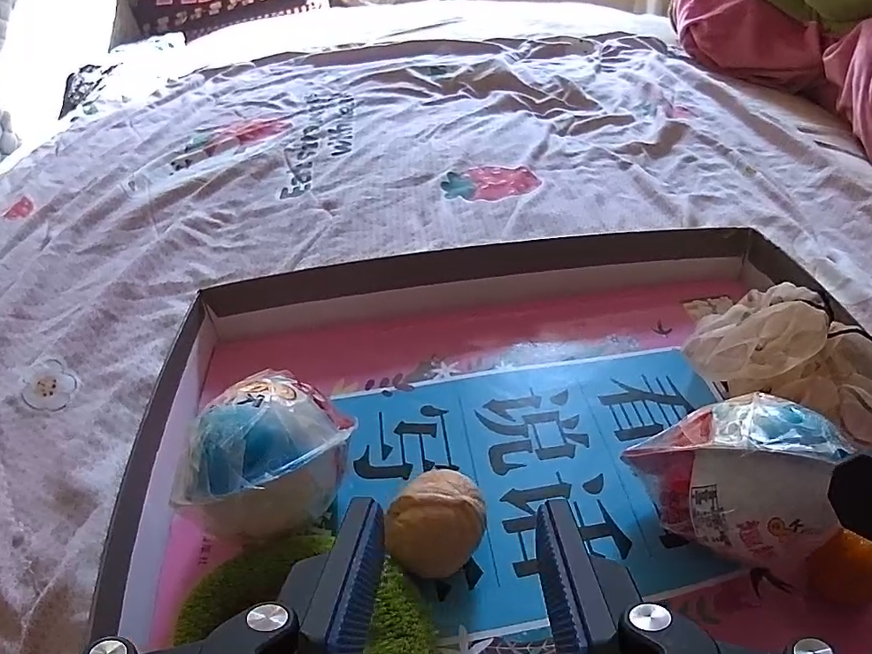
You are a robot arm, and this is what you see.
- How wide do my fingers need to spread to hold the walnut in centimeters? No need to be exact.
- 3 centimetres
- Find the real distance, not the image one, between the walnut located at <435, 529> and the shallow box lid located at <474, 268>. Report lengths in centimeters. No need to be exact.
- 15 centimetres
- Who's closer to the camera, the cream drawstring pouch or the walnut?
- The walnut
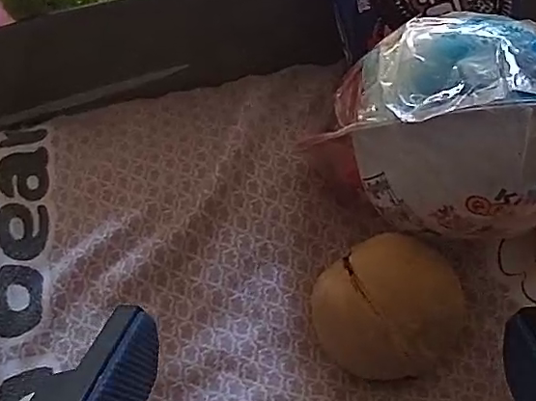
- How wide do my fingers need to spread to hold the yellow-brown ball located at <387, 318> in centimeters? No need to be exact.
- 3 centimetres
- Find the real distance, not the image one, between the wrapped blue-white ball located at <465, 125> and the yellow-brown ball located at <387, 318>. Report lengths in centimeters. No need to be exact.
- 4 centimetres
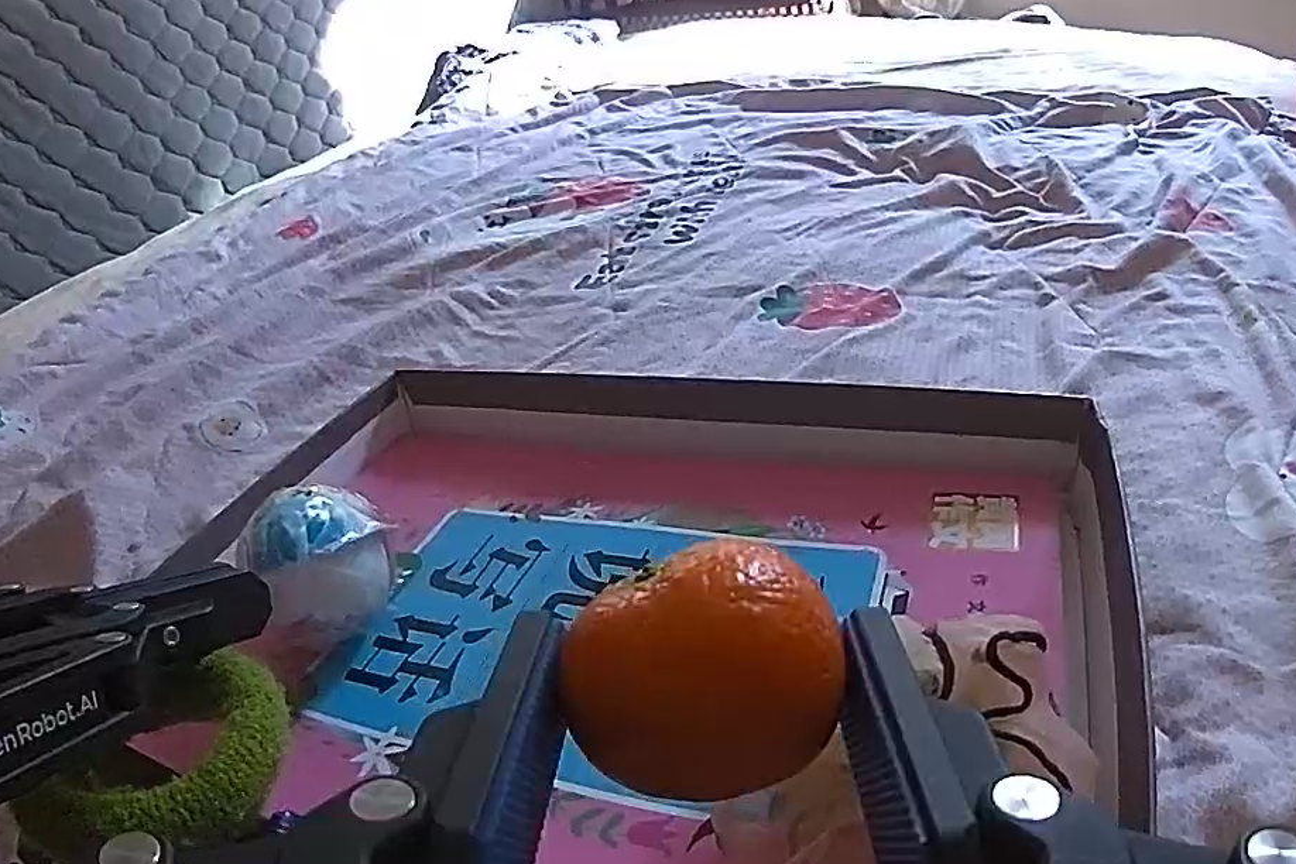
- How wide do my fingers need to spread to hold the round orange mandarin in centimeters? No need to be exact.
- 4 centimetres
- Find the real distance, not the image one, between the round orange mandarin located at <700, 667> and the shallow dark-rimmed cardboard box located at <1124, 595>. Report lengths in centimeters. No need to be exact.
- 16 centimetres
